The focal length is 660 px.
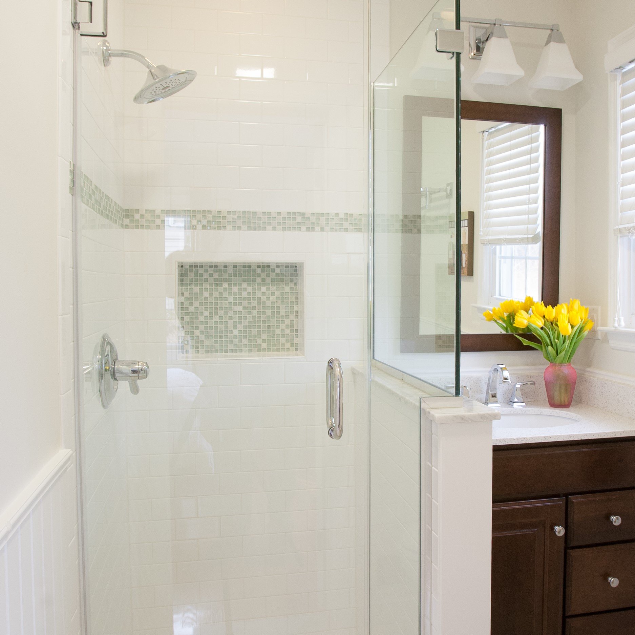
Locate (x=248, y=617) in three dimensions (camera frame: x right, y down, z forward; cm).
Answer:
(-18, 82, 178)

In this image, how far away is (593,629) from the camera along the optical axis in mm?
2040

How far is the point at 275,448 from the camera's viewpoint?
6.04 ft

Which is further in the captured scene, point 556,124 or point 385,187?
point 556,124

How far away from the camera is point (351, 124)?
1.82 meters

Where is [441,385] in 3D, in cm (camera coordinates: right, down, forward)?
(31, 17, 164)

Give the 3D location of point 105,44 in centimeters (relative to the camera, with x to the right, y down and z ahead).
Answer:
(-51, -66, 166)

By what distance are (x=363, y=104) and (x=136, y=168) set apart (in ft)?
2.11

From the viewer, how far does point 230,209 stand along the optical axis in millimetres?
1755

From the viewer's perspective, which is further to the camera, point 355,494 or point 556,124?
point 556,124

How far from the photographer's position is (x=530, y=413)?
2.39 metres

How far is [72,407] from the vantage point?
5.00ft

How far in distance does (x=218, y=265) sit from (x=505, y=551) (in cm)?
123

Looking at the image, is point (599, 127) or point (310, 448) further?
point (599, 127)

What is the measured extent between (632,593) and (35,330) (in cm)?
197

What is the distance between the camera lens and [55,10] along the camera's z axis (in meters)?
1.40

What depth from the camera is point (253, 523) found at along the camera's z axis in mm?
1818

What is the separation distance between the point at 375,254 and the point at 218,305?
45 centimetres

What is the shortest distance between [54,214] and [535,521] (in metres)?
1.61

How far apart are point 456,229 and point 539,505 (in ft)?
3.20

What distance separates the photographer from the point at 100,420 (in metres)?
1.66
